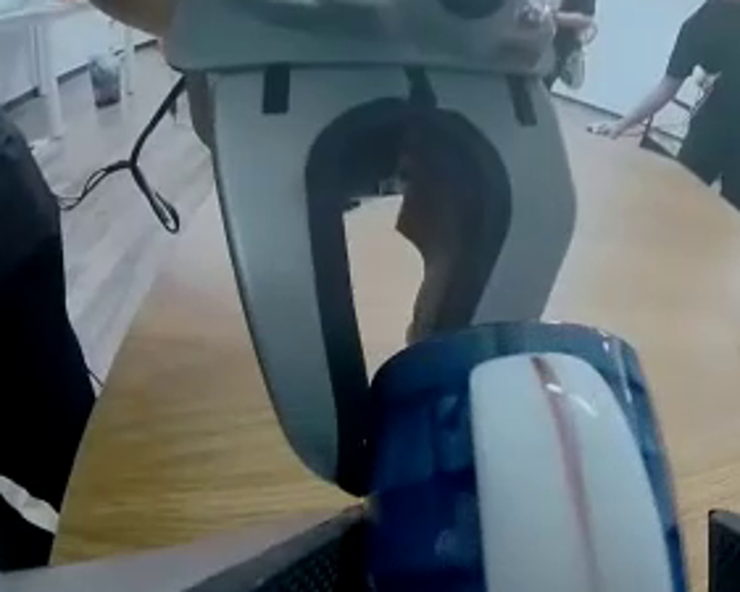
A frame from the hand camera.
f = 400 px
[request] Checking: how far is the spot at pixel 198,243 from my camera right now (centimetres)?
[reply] Approx. 29.1 centimetres.
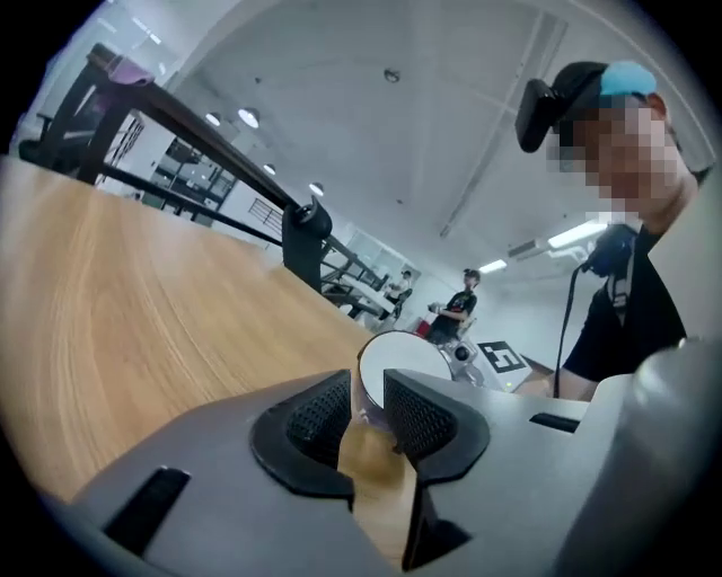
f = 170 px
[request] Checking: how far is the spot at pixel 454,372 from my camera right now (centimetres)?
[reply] Approx. 17.4 centimetres.
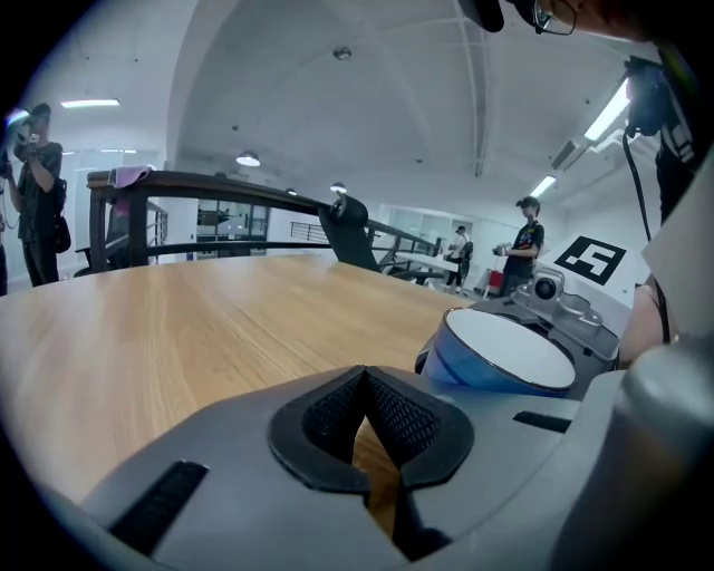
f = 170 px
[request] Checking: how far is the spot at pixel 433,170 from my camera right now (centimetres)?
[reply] Approx. 433.4 centimetres.
